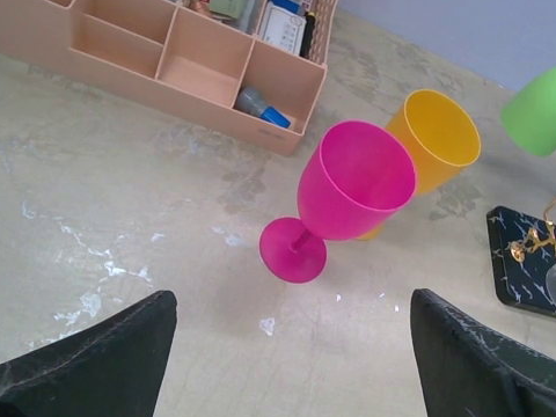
* **the point at <31, 368> depth:** 3.4 inches
* **depth to the point at <196, 153>:** 19.4 inches
* **the point at <433, 399> depth estimate:** 4.6 inches
* **3D dist the point at <433, 399> to the point at <497, 309>:** 19.0 inches
* **which nearer the point at <42, 162> or the point at <467, 73>:** the point at <42, 162>
* **estimated depth of the point at <497, 309>:** 21.0 inches
